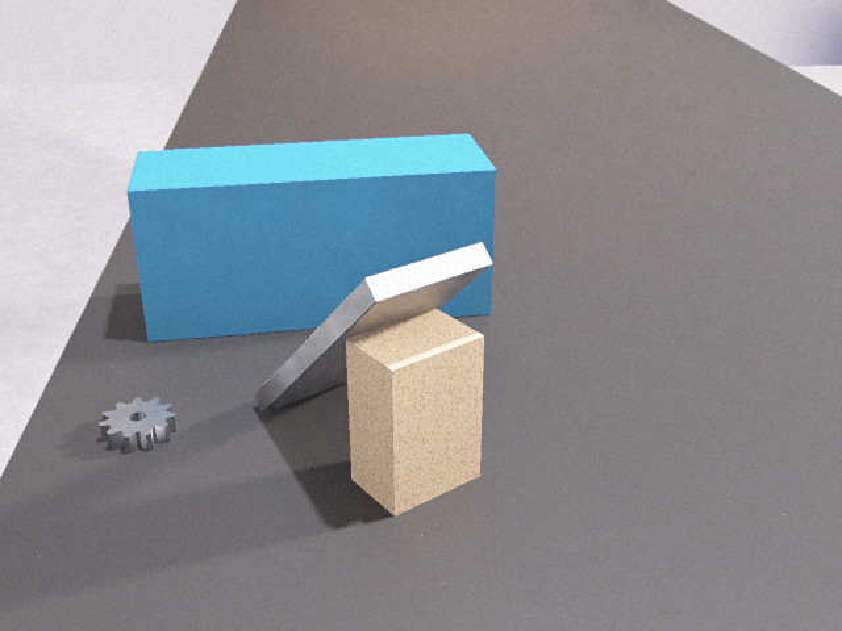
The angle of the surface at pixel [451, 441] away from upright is 0°.
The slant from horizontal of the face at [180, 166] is 0°.
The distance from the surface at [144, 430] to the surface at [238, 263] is 124 mm.
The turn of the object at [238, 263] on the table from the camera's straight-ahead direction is 80°.
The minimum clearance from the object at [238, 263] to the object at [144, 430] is 77 mm.
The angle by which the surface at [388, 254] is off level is 90°.
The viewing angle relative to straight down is 63°.
